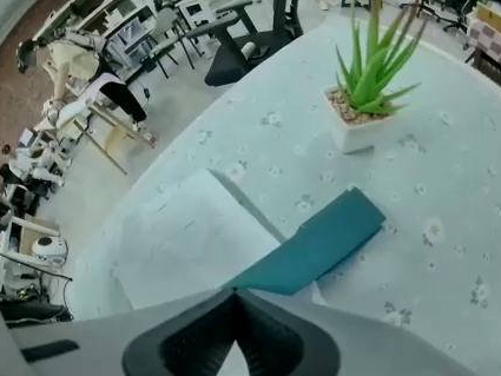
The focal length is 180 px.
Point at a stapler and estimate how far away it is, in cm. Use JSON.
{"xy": [315, 245], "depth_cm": 9.3}
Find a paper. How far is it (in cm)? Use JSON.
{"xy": [186, 239], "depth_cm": 18.1}
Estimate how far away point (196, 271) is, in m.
0.164
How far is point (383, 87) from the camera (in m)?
0.086
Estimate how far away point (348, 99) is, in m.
0.109
